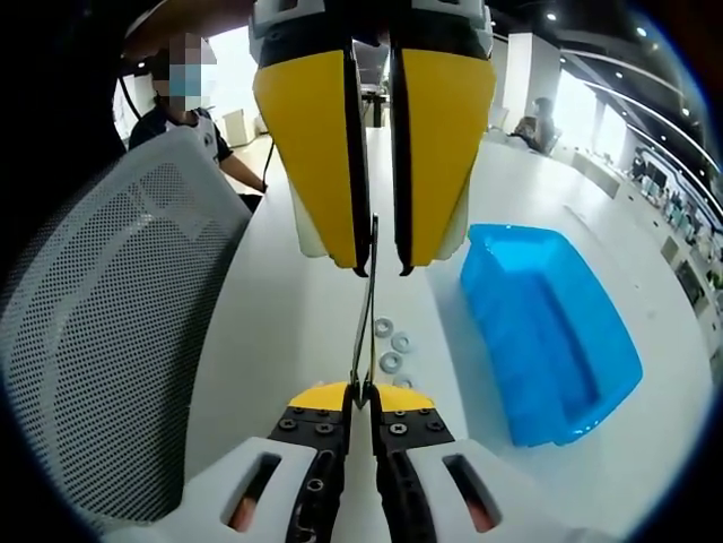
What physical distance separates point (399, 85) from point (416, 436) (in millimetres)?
93

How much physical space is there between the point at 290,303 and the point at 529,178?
0.57 metres

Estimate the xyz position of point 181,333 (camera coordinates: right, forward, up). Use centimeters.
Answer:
(-16.0, 16.0, -4.9)

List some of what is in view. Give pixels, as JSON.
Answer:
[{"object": "white mesh chair", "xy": [103, 339]}, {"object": "tweezers", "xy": [366, 306]}]

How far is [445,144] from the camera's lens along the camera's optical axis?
37mm

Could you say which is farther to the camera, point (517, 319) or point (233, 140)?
point (233, 140)

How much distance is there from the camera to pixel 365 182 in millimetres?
43

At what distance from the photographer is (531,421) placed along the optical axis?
9.2cm

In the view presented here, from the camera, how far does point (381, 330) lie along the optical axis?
16.7cm

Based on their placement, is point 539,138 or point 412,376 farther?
point 539,138

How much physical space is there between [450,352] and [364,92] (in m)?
0.83

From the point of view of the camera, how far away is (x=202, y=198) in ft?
0.68

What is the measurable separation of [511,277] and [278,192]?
31.5 cm

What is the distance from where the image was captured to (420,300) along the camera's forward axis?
18.7 cm

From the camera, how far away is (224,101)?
263.0 centimetres

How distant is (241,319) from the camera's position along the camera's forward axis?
0.17 metres

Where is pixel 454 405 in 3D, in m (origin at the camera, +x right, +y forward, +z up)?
(0.057, 0.128, -0.081)

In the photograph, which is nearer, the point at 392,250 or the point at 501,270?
the point at 501,270
